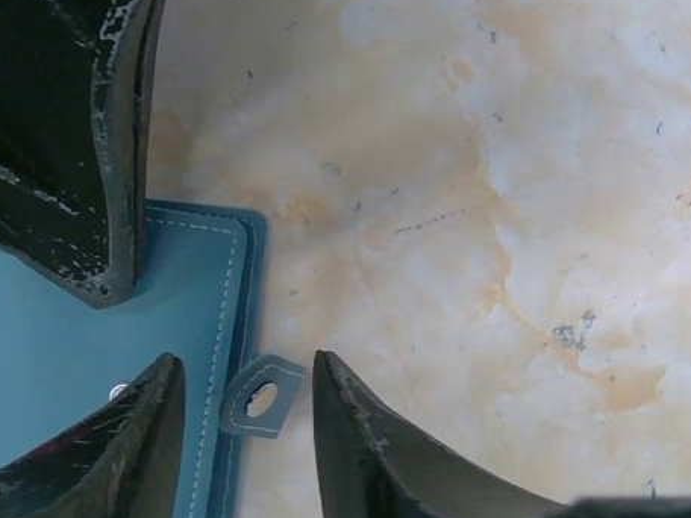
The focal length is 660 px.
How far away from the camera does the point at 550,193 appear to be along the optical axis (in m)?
0.20

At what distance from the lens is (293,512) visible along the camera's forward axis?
198 millimetres

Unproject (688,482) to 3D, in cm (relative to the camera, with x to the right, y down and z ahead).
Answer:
(10.6, 7.0, 21.5)

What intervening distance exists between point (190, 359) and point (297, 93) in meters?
0.08

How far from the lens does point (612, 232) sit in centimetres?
20.3

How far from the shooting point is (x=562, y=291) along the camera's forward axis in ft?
0.66

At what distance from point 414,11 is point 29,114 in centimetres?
11.4

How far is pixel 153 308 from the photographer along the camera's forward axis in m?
0.17

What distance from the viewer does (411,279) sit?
0.640ft

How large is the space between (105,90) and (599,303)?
0.16 metres

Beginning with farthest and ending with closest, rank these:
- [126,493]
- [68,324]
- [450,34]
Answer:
[450,34] > [68,324] > [126,493]

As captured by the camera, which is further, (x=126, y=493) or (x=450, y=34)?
(x=450, y=34)

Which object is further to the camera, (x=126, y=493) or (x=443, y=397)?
(x=443, y=397)

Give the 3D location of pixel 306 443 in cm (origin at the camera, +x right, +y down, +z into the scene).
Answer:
(-1.2, 5.5, 19.6)

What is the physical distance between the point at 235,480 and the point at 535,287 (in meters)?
0.11

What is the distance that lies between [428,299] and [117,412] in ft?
0.38

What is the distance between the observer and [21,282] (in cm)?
16.8

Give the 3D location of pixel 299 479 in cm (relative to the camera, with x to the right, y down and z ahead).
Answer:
(-1.4, 6.7, 19.7)

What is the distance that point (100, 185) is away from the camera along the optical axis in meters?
0.13

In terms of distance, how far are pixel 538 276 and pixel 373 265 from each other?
49 millimetres

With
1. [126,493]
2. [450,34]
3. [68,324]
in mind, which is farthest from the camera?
[450,34]

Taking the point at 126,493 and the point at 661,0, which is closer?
the point at 126,493

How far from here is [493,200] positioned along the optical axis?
7.73 inches
